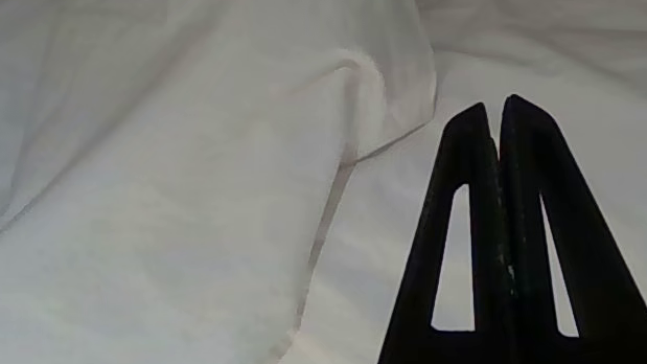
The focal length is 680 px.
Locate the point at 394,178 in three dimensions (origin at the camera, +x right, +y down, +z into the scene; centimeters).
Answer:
(4.4, -0.3, 39.9)

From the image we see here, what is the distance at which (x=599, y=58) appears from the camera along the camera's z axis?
0.390m

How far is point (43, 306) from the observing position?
380 millimetres

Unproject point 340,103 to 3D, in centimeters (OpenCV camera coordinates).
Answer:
(1.1, -4.2, 35.6)

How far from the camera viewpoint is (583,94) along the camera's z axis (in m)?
0.376

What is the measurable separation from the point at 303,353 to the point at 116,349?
0.104 m

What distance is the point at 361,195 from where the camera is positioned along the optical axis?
0.401 meters

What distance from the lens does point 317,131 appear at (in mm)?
357

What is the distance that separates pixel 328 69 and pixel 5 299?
0.204 metres

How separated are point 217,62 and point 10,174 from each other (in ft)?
0.514

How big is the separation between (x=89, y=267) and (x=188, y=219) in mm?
56

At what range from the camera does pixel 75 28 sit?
40.6cm

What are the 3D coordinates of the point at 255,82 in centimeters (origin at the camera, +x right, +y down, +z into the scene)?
(-3.1, -5.0, 34.4)

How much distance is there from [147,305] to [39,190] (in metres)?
0.082

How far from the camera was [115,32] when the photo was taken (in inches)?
15.18

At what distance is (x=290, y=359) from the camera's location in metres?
0.424

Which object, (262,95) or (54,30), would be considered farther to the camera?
(54,30)

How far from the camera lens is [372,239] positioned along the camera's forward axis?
397 mm

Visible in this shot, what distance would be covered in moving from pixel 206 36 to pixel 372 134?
10.5 cm
